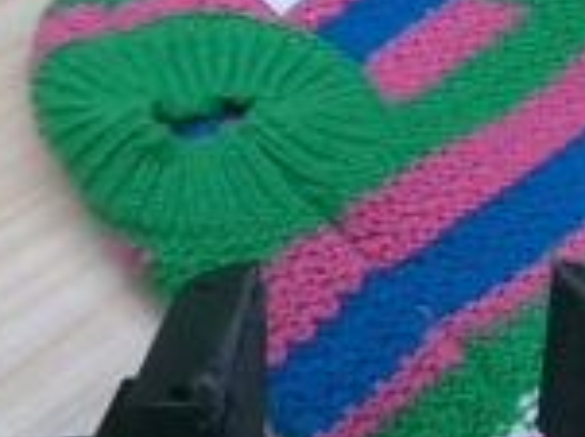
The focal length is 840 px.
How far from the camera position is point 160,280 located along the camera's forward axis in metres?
0.150

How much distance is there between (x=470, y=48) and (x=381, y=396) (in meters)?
0.083

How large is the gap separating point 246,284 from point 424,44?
4.06 inches

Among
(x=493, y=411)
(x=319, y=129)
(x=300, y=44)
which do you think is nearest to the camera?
(x=493, y=411)

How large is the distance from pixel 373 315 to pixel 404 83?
0.055m

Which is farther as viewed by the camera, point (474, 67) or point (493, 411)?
point (474, 67)

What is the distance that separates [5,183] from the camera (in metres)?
0.172

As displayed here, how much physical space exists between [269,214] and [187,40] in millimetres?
52

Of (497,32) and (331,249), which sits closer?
(331,249)

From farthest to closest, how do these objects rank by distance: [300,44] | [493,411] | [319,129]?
[300,44] → [319,129] → [493,411]

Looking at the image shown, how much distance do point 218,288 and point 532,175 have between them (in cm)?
8.6

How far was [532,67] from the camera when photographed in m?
0.178

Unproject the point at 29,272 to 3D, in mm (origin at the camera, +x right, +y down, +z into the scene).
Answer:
(-49, 10, 160)

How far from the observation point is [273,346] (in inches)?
5.59

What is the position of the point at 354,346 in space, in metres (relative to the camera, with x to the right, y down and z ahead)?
(0.011, 0.022, 0.142)

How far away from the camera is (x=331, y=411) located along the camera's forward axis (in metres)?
0.137

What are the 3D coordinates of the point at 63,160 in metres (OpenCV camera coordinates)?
(-0.042, -0.011, 0.160)

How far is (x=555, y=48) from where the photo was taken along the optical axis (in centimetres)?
18.0

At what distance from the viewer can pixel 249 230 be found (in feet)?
0.494

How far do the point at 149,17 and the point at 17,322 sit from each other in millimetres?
71

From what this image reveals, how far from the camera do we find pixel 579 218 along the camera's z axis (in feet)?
0.511

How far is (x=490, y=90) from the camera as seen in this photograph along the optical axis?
0.174 metres

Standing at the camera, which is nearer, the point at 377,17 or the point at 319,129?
the point at 319,129
